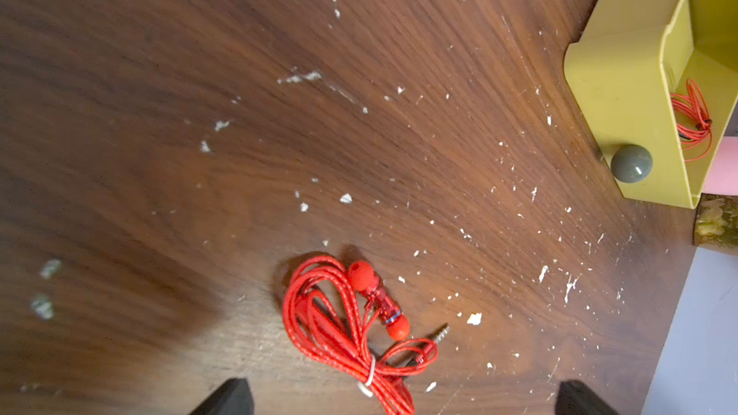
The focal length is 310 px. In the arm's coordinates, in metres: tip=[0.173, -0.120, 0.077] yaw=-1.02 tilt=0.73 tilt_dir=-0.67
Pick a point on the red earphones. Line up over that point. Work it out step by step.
Red earphones: at (347, 330)
Spot straight below the gripper: (331, 310)
Offset right in the picture ≈ 0.008 m
Offset up in the picture ≈ -0.012 m
Picture right, in the arm's axes = (cos(yaw), sin(yaw)) = (cos(-1.02), sin(-1.02)) = (0.523, -0.852)
Picture up, in the arm's axes = (-sin(yaw), cos(yaw)) = (0.852, 0.523)
Move = offset right · picture right + offset up · picture up = 0.008 · (0.523, -0.852) + (-0.012) · (0.852, 0.523) = (-0.006, -0.013) m
New position = tip + move = (0.173, -0.120) + (-0.006, -0.013) = (0.167, -0.133) m
Length of the move = √((-0.006)² + (-0.013)²) = 0.014 m
Lined up before moving (within 0.02 m)? 0.014 < 0.02, so yes
